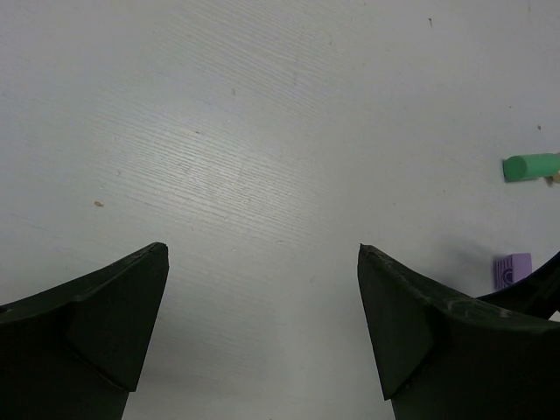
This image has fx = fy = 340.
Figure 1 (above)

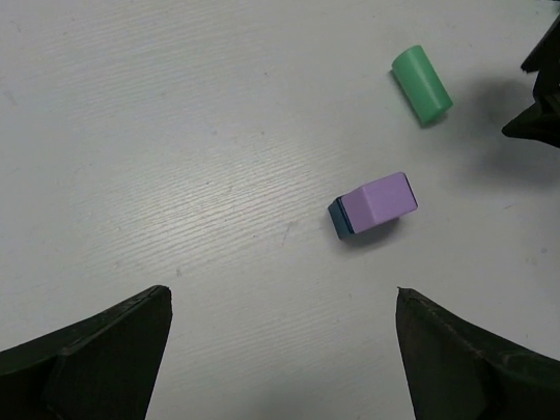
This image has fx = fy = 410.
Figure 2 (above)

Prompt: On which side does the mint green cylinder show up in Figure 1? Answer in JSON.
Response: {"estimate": "right"}

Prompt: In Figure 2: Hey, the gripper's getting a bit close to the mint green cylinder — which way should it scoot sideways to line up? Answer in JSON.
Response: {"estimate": "right"}

